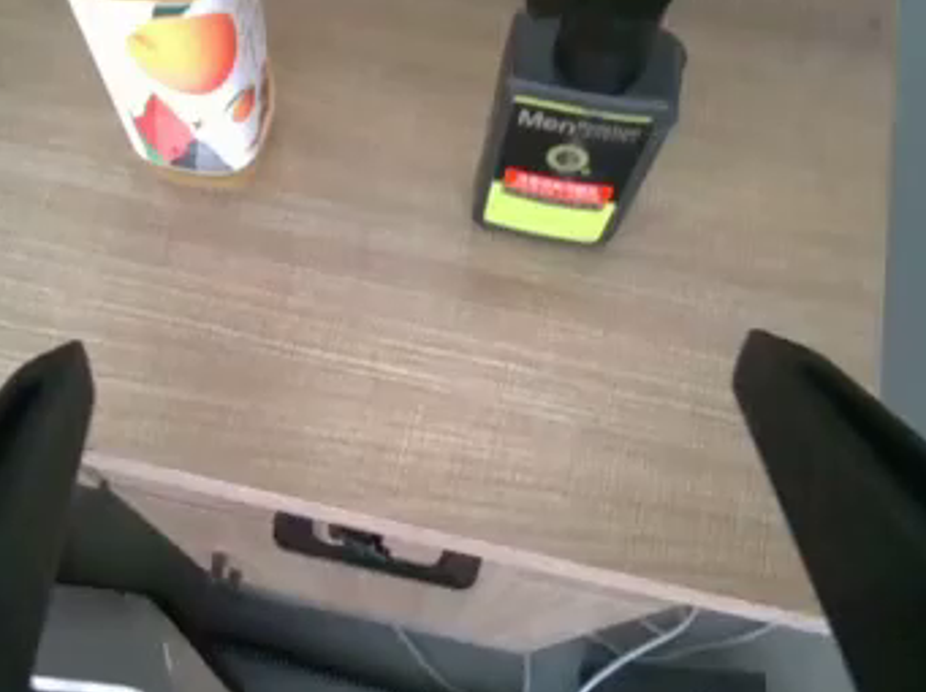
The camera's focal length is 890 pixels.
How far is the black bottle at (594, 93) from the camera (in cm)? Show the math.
Actual span ≈ 6.2 cm
Edge pixels: (501, 74), (676, 111)
Span in pixels = sqrt((676 - 501)^2 + (111 - 74)^2) = 179 px
Depth = focal length * actual span / span in pixels = 890 * 6.2 / 179 = 30.8 cm
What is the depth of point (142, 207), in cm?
41.1
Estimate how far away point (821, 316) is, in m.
0.392
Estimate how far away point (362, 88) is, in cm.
43.4
